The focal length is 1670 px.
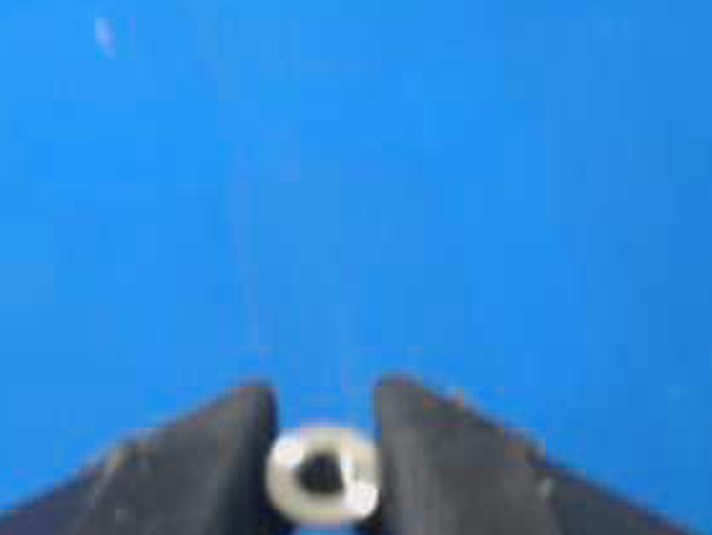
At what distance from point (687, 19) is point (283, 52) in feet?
0.250

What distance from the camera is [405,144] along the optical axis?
0.958 feet

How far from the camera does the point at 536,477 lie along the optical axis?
0.115m

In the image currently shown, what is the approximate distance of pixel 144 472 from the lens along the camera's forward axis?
4.69 inches

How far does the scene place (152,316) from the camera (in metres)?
0.266

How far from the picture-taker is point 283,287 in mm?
271

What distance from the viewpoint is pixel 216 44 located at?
30.5cm

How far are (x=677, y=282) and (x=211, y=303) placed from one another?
0.077 m

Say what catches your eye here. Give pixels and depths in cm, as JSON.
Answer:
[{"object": "shaft", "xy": [321, 474], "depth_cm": 15.2}]

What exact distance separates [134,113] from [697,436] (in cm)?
11.2

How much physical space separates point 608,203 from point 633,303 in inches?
0.84

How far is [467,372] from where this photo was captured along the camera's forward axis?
263 mm

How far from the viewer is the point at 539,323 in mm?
269

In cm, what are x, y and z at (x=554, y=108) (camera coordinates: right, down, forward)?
(3.5, -2.8, 29.9)

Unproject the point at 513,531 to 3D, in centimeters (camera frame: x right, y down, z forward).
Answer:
(1.0, 1.7, 10.4)
